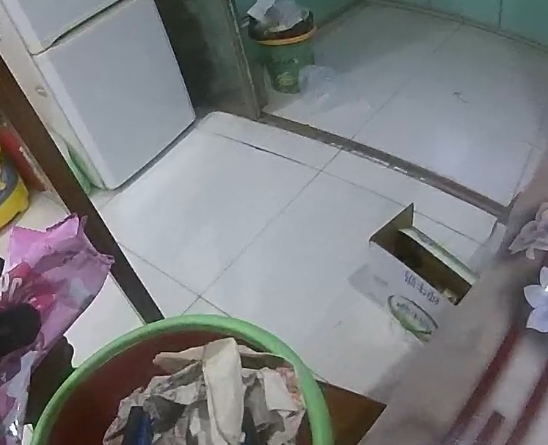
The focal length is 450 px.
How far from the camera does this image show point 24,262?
0.597 ft

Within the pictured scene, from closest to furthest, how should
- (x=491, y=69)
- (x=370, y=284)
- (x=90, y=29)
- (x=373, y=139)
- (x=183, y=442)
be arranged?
(x=183, y=442) < (x=370, y=284) < (x=90, y=29) < (x=373, y=139) < (x=491, y=69)

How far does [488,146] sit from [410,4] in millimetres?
1336

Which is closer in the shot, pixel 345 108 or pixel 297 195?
pixel 297 195

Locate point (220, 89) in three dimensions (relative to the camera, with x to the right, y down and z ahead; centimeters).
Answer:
(-19.5, -53.9, 175.2)

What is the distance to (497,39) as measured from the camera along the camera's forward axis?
205.3 cm

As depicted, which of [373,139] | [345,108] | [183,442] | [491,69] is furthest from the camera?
[491,69]

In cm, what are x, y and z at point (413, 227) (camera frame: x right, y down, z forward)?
(34.0, 0.2, 106.8)

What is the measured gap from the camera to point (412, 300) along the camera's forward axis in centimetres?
98.1

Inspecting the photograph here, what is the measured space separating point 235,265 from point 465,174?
807 millimetres

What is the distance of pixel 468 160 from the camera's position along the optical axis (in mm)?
1432

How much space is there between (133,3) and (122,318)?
102.8 centimetres

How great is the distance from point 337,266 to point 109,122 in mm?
881

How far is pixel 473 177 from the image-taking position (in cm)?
137.7

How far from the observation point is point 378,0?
8.046ft

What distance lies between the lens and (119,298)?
4.128 feet

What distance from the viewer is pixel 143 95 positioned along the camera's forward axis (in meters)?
1.519

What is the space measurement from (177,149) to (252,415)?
1.636 metres

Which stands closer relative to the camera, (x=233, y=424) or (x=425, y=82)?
(x=233, y=424)

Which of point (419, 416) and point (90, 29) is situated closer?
point (419, 416)

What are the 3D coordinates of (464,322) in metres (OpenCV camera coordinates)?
(0.125, 0.058, 0.269)

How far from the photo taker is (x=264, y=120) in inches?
67.41

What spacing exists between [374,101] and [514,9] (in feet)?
3.787
